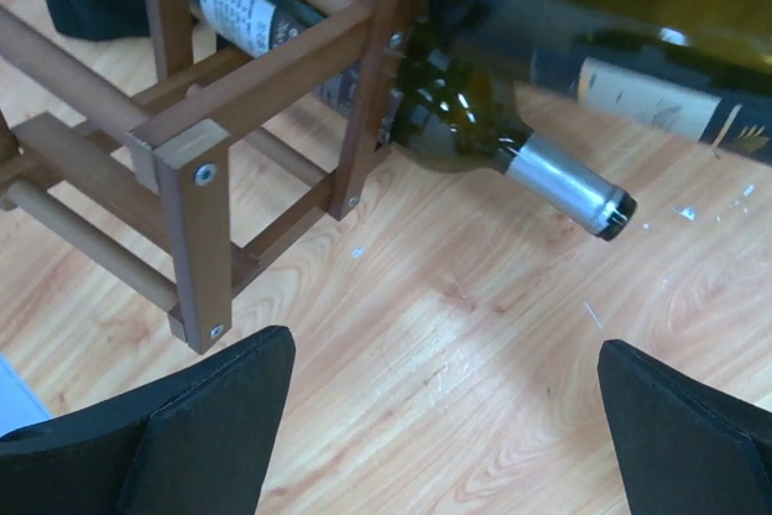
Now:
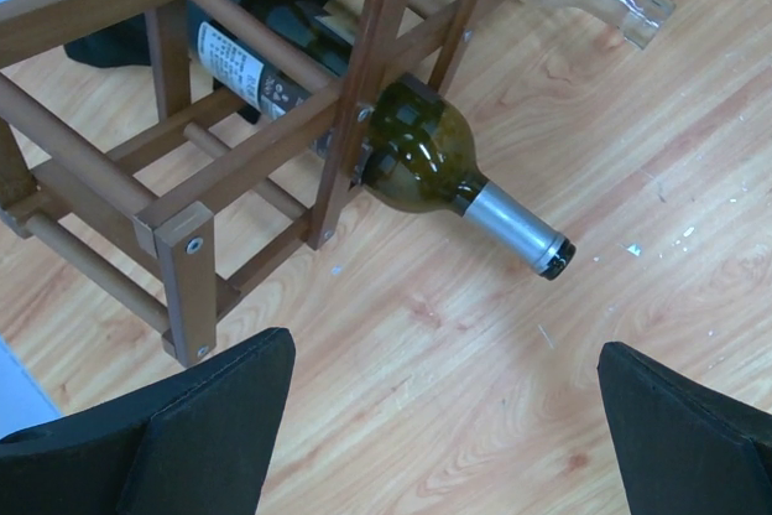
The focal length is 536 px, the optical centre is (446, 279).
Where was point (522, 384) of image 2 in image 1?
[569, 370]
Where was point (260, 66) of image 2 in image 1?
[271, 9]
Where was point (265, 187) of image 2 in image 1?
[280, 151]
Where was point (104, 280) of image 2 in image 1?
[97, 251]
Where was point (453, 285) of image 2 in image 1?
[487, 263]
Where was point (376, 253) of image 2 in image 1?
[401, 231]
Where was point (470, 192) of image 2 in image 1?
[513, 144]
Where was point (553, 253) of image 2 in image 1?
[612, 209]
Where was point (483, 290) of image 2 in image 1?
[521, 266]
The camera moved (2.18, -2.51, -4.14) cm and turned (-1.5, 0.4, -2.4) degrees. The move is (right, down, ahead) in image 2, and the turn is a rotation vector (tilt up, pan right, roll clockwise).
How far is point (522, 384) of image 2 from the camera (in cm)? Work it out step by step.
In image 1: (569, 370)
Lens distortion: small
Corrected for the turn = (569, 370) rotated by (1.5, -0.4, 2.4) degrees = (561, 360)
Shift in x = 561 - 522 = 39 px
Pixels from centre = 561 - 446 = 115 px
Depth = (focal length × move right - pixels from centre × move ahead) / shift = (536 × 2.18 - 115 × (-4.14)) / 39 = (1168.48 - (-476.1)) / 39 = 1644.58 / 39 = 42.2 cm
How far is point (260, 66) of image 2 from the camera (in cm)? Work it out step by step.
In image 1: (271, 9)
Lens distortion: small
Corrected for the turn = (271, 9) rotated by (1.5, -0.4, 2.4) degrees = (276, -17)
Shift in y = -17 - 66 = -83 px
Pixels from centre = -17 - 279 = -296 px
Depth = (focal length × move down - pixels from centre × move ahead) / shift = (536 × (-2.51) - (-296) × (-4.14)) / (-83) = (-1345.36 - 1225.44) / (-83) = -2570.8 / (-83) = 31.0 cm
